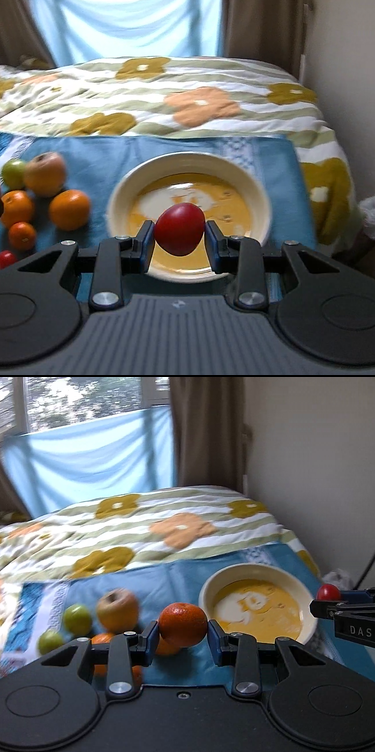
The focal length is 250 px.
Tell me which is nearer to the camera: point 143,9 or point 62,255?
point 62,255

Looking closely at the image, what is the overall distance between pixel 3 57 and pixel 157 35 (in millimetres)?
1212

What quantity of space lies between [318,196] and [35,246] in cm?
62.2

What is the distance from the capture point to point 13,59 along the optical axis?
1369 millimetres

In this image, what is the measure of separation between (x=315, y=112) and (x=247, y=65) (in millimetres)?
526

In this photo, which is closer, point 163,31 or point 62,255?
point 62,255

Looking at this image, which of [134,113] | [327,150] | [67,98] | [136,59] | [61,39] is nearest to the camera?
[327,150]

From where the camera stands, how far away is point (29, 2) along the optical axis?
1093 millimetres

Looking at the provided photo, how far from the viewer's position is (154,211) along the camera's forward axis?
0.339 metres

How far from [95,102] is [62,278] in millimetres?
1042

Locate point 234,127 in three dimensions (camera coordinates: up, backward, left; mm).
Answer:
(201, -816, -159)

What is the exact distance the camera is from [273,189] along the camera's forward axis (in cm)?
36.0

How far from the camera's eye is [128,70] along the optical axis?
3.782ft

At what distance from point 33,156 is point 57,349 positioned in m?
0.497

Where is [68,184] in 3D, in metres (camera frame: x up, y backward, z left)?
(0.002, -0.380, 0.198)

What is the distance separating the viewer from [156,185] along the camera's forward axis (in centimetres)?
36.7

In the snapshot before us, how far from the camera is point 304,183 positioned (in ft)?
1.194

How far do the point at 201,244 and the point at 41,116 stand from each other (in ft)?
3.185

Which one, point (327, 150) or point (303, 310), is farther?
point (327, 150)

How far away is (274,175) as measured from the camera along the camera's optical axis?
0.381m

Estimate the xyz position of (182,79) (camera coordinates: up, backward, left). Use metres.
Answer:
(0.492, -1.058, 0.018)

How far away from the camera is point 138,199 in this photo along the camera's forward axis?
35.1 cm

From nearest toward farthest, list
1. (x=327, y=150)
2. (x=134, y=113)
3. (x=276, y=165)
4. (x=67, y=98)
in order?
(x=276, y=165) → (x=327, y=150) → (x=134, y=113) → (x=67, y=98)
